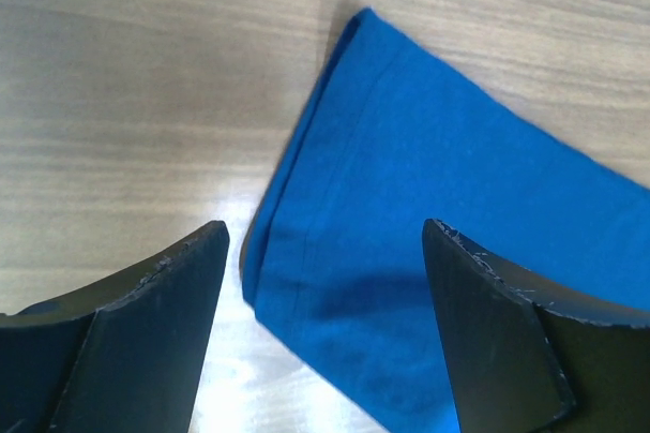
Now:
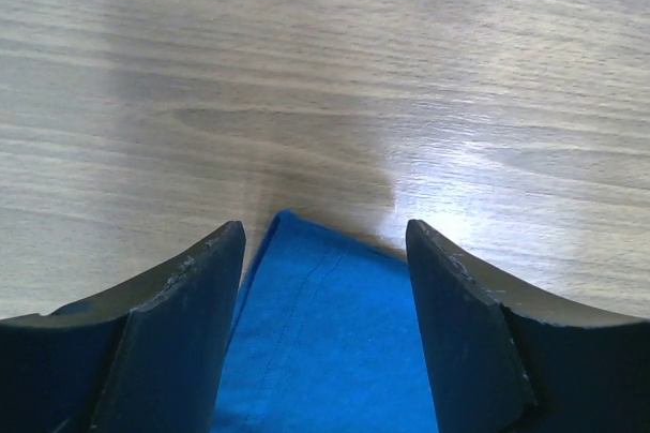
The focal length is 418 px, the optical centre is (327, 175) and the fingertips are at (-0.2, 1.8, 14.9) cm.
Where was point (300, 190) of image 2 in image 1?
out of view
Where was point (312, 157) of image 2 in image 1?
out of view
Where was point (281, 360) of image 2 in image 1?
[343, 171]
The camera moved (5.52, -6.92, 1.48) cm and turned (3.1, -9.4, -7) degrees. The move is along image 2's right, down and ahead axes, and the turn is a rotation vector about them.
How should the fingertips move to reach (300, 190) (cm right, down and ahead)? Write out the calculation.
In image 1: out of view, so can't triangulate
Depth by eye ≈ 16.0 cm
Right of the camera = (x - centre x) · depth / focal length = (300 - 327) · 16.0 / 418 = -1.0 cm
Down from the camera = (y - centre y) · depth / focal length = (190 - 175) · 16.0 / 418 = 0.6 cm
Offset = (right, down, depth) - fingertips = (-1.0, 0.6, 16.0) - (-0.2, 1.8, 14.9) = (-0.8, -1.2, 1.1) cm
If I closed now, would that point be between the fingertips? no
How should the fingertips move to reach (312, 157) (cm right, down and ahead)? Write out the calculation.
In image 1: out of view, so can't triangulate
Depth by eye ≈ 15.7 cm
Right of the camera = (x - centre x) · depth / focal length = (312 - 327) · 15.7 / 418 = -0.6 cm
Down from the camera = (y - centre y) · depth / focal length = (157 - 175) · 15.7 / 418 = -0.7 cm
Offset = (right, down, depth) - fingertips = (-0.6, -0.7, 15.7) - (-0.2, 1.8, 14.9) = (-0.4, -2.5, 0.8) cm
If I closed now, would that point be between the fingertips? no
